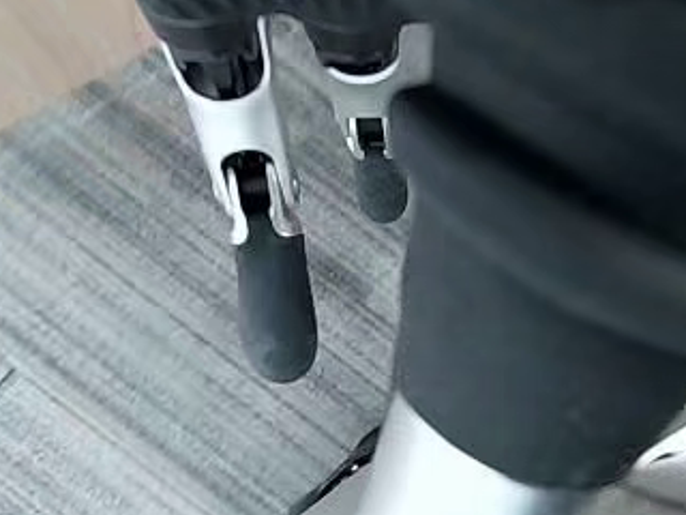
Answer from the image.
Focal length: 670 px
(1) How far from the camera would you say pixel (627, 228) is? Reply in plain English.
Solution: 55 millimetres from the camera.
(2) What distance is there between pixel (264, 430) and pixel (230, 61)? Reply in plain English.
Solution: Looks like 484 millimetres.
(3) Looking at this photo, what's the depth of pixel (91, 174)? Reply in plain English.
Solution: 662 millimetres or so.
